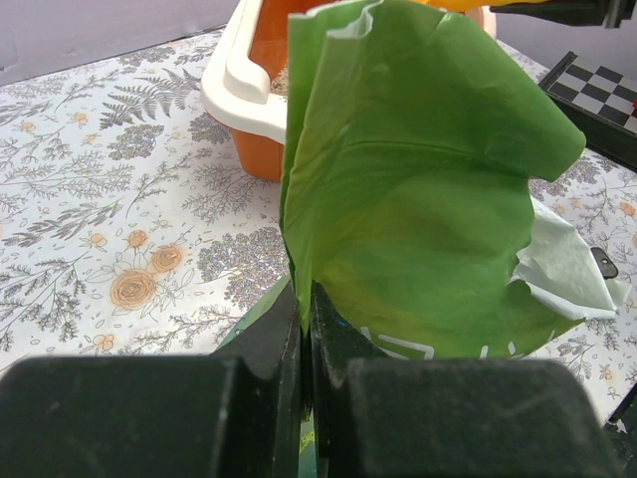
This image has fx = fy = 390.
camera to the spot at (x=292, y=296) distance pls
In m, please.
0.124 m
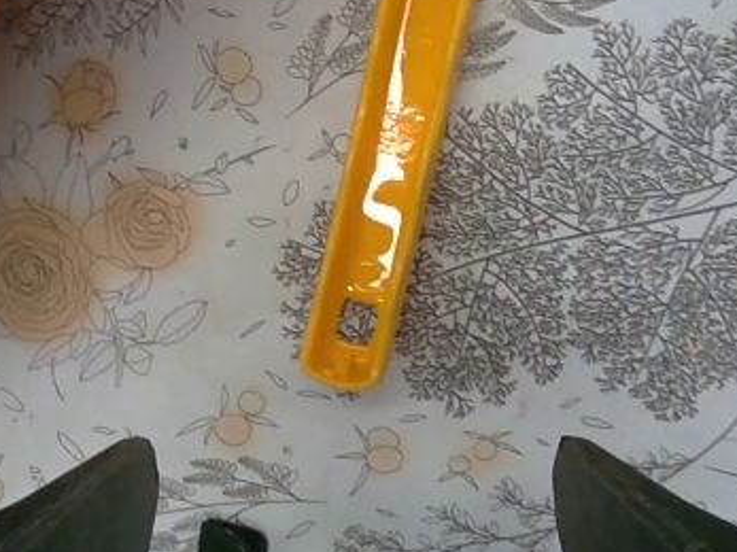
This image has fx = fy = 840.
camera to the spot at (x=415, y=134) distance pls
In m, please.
0.215 m
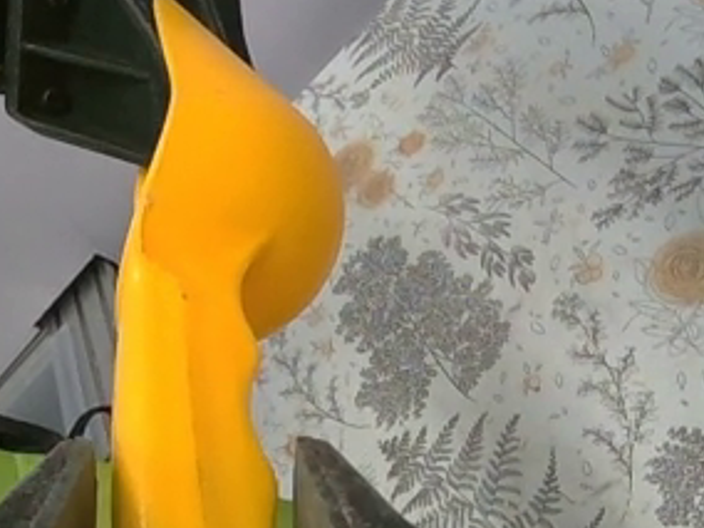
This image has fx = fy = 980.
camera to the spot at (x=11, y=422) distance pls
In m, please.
0.586 m
